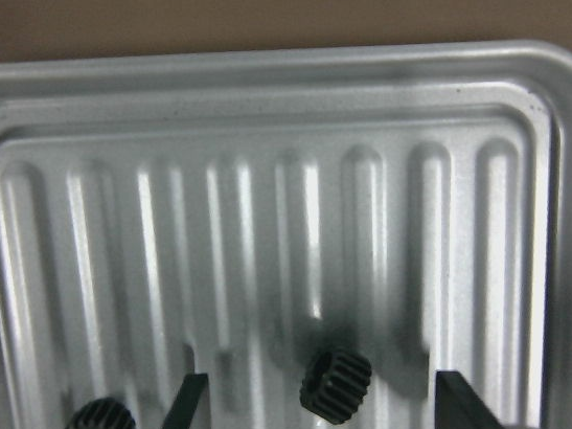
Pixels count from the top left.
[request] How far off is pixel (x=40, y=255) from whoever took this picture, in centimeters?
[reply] 15 cm.
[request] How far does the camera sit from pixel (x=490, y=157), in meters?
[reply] 0.15 m.
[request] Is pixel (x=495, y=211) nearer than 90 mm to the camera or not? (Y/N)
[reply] N.
